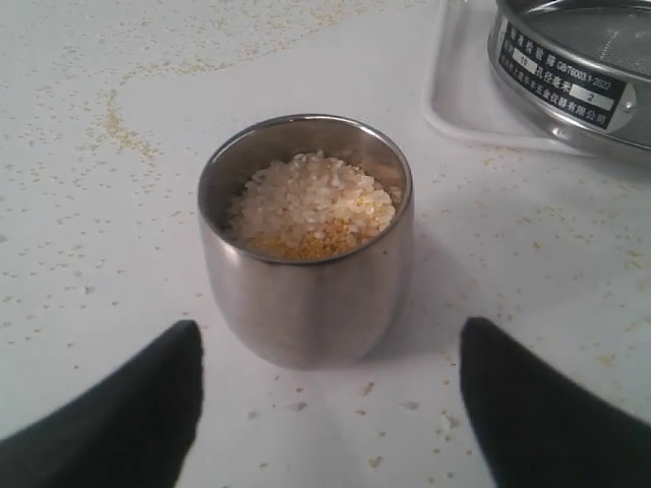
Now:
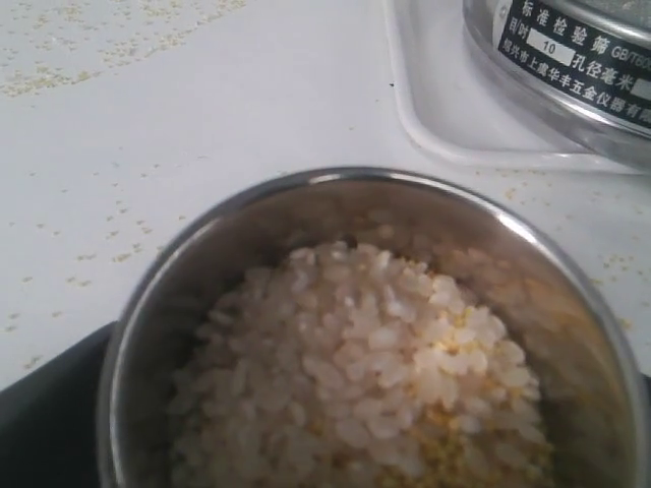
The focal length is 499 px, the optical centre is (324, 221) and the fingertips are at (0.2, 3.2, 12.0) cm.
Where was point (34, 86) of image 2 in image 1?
[192, 70]
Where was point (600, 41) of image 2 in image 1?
[550, 57]
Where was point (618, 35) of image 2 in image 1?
[560, 54]
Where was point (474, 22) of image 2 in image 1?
[490, 45]
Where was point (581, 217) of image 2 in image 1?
[535, 181]
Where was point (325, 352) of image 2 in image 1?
[296, 193]
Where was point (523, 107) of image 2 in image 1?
[513, 105]
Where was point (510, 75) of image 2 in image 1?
[503, 80]
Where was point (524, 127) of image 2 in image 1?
[516, 121]
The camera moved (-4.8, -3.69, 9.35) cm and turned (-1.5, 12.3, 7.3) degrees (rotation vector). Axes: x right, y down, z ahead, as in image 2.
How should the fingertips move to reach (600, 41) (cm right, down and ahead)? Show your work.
Same point in image 1: (550, 57)
Lens distortion: small
With the camera's turn undone = (550, 57) rotated by (1.5, -12.3, -7.3) degrees = (411, 34)
Disparity in x = 411 - 600 = -189 px
Pixels from centre = 411 - 324 = 87 px
Depth = (focal length · move right - pixels from centre · move ahead) / disparity = (499 · (-4.8) - 87 · 9.35) / (-189) = (-2395.2 - 813.45) / (-189) = -3208.65 / (-189) = 17.0 cm
Right of the camera = (x - centre x) · depth / focal length = (600 - 324) · 17.0 / 499 = 9.4 cm
Down from the camera = (y - centre y) · depth / focal length = (41 - 221) · 17.0 / 499 = -6.1 cm
From the fingertips = (right, down, depth) - fingertips = (9.4, -6.1, 17.0) - (0.2, 3.2, 12.0) = (9.2, -9.3, 5.0) cm
Between the fingers? no
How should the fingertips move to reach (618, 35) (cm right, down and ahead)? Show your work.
Same point in image 1: (560, 54)
Lens distortion: small
With the camera's turn undone = (560, 54) rotated by (1.5, -12.3, -7.3) degrees = (419, 31)
Disparity in x = 419 - 618 = -199 px
Pixels from centre = 419 - 324 = 95 px
Depth = (focal length · move right - pixels from centre · move ahead) / disparity = (499 · (-4.8) - 95 · 9.35) / (-199) = (-2395.2 - 888.25) / (-199) = -3283.45 / (-199) = 16.5 cm
Right of the camera = (x - centre x) · depth / focal length = (618 - 324) · 16.5 / 499 = 9.7 cm
Down from the camera = (y - centre y) · depth / focal length = (35 - 221) · 16.5 / 499 = -6.2 cm
From the fingertips = (right, down, depth) - fingertips = (9.7, -6.2, 16.5) - (0.2, 3.2, 12.0) = (9.5, -9.4, 4.5) cm
Between the fingers? no
